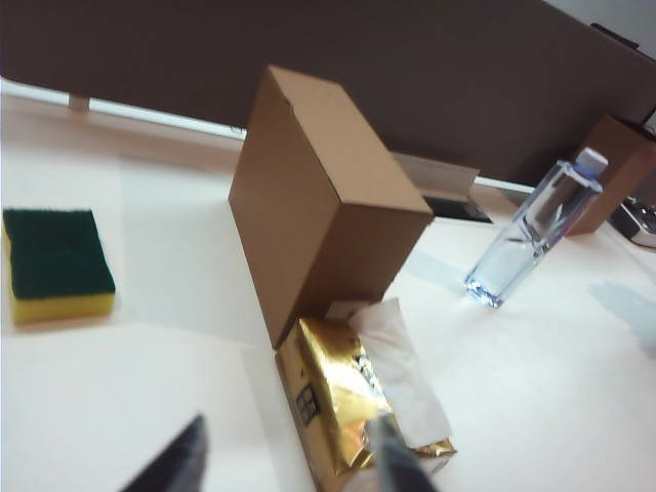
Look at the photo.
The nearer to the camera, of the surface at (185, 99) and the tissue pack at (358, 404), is the tissue pack at (358, 404).
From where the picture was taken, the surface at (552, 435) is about 50.8 cm away.
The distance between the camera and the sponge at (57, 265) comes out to 37.4 cm.
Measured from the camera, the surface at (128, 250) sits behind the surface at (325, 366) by 8.3 cm.
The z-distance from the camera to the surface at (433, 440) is 36.3 cm.
